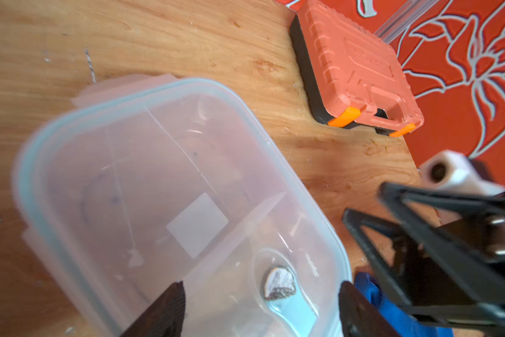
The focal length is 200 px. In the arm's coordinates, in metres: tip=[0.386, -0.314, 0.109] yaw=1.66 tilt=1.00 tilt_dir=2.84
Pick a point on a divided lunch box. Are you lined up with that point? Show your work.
Divided lunch box: at (139, 164)
Where the gripper would land if lowered straight down: (201, 285)
Gap right in the image ~ -0.062 m
Gap up in the image ~ 0.088 m
Image right, in the arm's axes = (cos(yaw), sin(yaw)) = (cos(1.66), sin(1.66)) = (-0.089, 0.996)
Image up, in the arm's axes = (-sin(yaw), cos(yaw)) = (-0.996, -0.089)
Move = gap right * image right + gap up * image up = -0.062 * (-0.089, 0.996) + 0.088 * (-0.996, -0.089) = (-0.082, -0.070) m
Target = tip + move = (0.386, -0.314) + (-0.082, -0.070) = (0.304, -0.384) m
Length of the move = sqrt((-0.082)**2 + (-0.070)**2) = 0.108 m
Lined up (within 0.02 m)? 0.108 >= 0.02, so no
